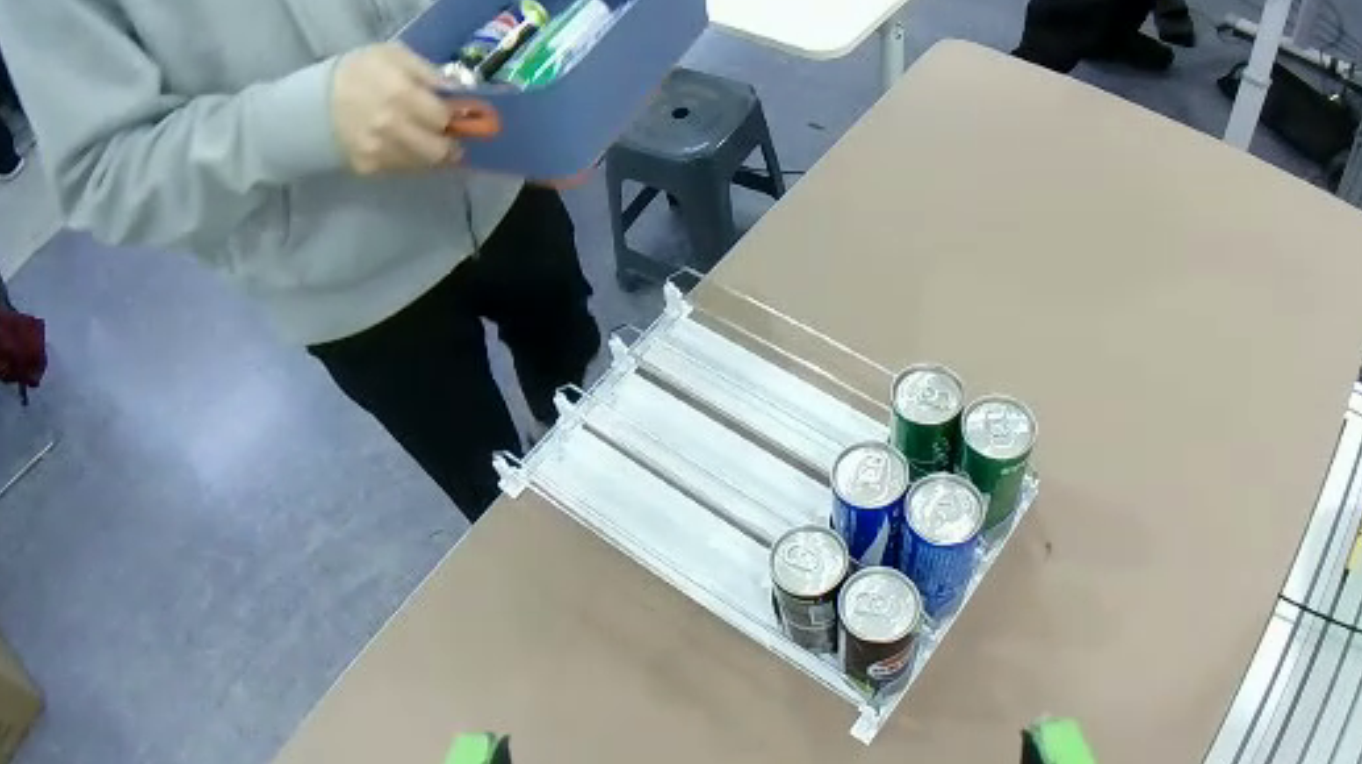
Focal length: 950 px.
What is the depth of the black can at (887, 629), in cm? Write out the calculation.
Physical size ≈ 4.8 cm
Edge pixels: (841, 629), (918, 629)
Size in pixels = 918 − 841 = 77 px
Depth = focal length × physical size ÷ size in pixels = 950 × 4.8 ÷ 77 = 59.2 cm
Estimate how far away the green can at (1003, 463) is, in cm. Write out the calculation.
Physical size ≈ 4.5 cm
Edge pixels: (962, 463), (1028, 463)
Size in pixels = 1028 − 962 = 66 px
Depth = focal length × physical size ÷ size in pixels = 950 × 4.5 ÷ 66 = 64.8 cm
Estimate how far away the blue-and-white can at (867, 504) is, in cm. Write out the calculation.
Physical size ≈ 4.4 cm
Edge pixels: (833, 504), (902, 504)
Size in pixels = 902 − 833 = 69 px
Depth = focal length × physical size ÷ size in pixels = 950 × 4.4 ÷ 69 = 60.6 cm
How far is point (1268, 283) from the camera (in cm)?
85.4
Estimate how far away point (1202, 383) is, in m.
0.798
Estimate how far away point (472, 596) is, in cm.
74.5
